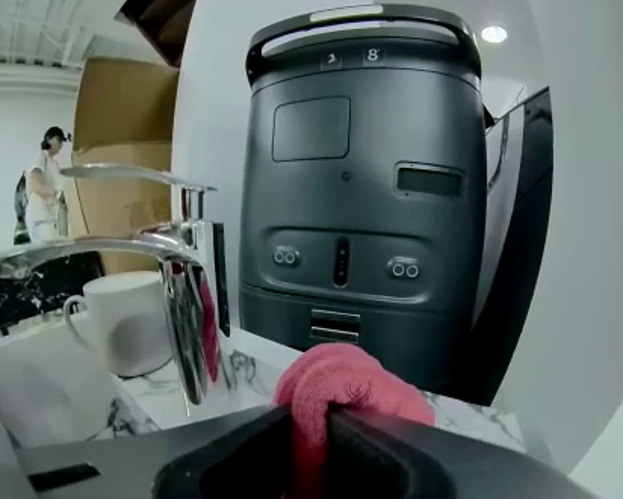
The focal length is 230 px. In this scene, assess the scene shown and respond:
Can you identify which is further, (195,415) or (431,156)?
(431,156)

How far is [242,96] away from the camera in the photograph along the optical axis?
70.9 centimetres

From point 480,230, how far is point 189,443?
506 mm

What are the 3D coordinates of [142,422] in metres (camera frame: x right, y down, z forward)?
(-0.173, 0.166, 0.156)

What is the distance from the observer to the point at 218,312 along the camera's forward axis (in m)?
0.142

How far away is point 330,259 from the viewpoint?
434 millimetres

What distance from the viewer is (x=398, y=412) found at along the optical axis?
0.087m

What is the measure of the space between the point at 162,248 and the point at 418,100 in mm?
456

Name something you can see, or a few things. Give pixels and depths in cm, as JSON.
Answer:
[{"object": "pink cloth", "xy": [344, 381], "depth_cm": 9.1}, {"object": "big dark grey machine", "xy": [366, 162], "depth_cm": 39.8}]

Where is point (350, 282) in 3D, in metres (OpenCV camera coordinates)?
(0.073, 0.060, 0.424)

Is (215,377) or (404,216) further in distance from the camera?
(404,216)

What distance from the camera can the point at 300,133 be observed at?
434 mm

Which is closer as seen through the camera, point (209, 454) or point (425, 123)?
point (209, 454)

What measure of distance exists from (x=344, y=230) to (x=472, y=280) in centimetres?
27.3

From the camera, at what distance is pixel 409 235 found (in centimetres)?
38.8

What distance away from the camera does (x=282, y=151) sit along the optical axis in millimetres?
451

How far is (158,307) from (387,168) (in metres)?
0.395

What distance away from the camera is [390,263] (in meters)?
0.400
